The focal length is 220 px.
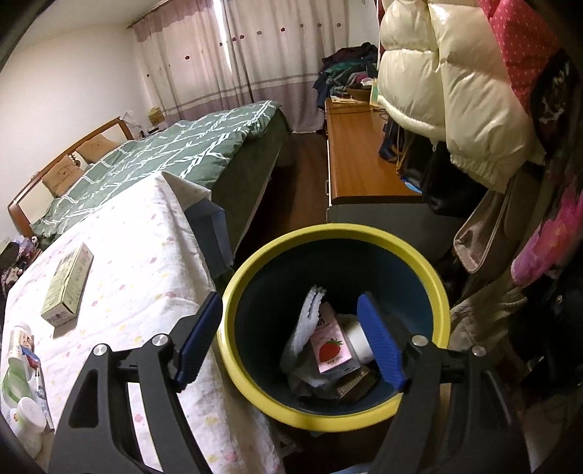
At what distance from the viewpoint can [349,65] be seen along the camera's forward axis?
1.555 meters

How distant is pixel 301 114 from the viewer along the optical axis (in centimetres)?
254.1

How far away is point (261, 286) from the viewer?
0.919 ft

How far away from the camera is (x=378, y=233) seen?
10.40 inches

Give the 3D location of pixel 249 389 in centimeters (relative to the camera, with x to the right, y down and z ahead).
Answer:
(-3.4, 12.7, 15.5)

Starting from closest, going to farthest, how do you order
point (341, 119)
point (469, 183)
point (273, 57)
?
point (469, 183)
point (341, 119)
point (273, 57)

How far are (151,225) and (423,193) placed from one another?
484 mm

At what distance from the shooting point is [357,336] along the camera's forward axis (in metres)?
0.320

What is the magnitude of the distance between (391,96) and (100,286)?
52.7 cm

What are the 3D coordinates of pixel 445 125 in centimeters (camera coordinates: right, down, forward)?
(20.5, -14.8, 21.3)

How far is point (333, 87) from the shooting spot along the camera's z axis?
1668mm

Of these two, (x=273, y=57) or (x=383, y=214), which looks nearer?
(x=383, y=214)

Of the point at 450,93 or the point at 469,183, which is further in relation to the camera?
the point at 469,183

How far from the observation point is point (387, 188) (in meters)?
0.551

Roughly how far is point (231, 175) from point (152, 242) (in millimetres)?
798

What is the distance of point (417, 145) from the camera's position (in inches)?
17.76

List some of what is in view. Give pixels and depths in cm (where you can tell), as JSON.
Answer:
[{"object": "green-quilted bed", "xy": [164, 153], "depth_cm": 126.2}, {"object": "yellow-rimmed bin", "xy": [419, 263], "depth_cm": 22.2}, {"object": "green carton", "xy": [67, 284]}, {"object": "wooden cabinet", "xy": [359, 160], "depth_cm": 69.3}, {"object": "yogurt cups", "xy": [20, 379]}, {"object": "pink strawberry milk carton", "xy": [332, 348], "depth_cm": 28.6}]

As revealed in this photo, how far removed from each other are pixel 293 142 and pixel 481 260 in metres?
2.650
